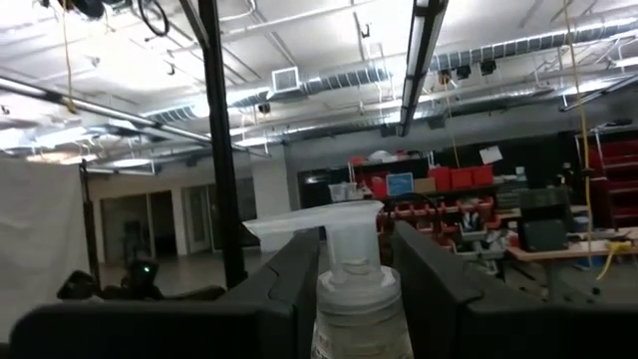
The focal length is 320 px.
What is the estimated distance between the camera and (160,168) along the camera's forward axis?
572.8 centimetres

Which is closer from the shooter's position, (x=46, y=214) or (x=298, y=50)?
(x=46, y=214)

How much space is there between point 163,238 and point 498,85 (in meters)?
5.81

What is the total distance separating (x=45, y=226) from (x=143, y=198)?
3781 millimetres

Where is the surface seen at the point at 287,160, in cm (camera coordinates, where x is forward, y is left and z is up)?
(576.2, 58.4, 38.2)

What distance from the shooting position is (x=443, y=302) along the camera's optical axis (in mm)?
66

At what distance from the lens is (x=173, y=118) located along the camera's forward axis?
4.46m

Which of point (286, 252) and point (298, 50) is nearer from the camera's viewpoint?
point (286, 252)

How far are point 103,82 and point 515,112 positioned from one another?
571.1cm

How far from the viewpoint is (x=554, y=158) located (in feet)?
15.13

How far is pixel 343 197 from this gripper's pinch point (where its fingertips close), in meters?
2.87

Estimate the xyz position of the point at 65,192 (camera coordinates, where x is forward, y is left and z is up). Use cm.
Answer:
(223.2, 179.2, -8.1)

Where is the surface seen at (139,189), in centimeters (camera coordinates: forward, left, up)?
(564.3, 320.3, -15.1)

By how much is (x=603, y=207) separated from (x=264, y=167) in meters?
5.07

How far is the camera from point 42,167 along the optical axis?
209.3cm

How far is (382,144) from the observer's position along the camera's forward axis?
213.25 inches

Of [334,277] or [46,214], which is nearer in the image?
[334,277]

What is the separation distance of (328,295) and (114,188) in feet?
21.94

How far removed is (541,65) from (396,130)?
218.6 centimetres

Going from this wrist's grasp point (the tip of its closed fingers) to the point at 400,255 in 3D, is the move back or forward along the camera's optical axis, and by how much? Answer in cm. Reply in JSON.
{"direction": "back", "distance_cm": 1.8}

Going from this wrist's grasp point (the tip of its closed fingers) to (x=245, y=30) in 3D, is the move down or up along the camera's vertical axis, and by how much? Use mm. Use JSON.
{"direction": "up", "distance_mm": 1525}

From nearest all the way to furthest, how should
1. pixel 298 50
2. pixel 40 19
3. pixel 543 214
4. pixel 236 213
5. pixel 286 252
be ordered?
pixel 286 252 < pixel 236 213 < pixel 543 214 < pixel 40 19 < pixel 298 50

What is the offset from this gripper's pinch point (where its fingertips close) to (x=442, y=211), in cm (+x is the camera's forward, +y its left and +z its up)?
(213.8, -84.4, -19.5)

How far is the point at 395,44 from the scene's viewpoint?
3.76 metres

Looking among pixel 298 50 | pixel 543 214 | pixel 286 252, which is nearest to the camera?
pixel 286 252

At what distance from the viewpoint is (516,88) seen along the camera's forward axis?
14.925 ft

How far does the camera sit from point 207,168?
5665mm
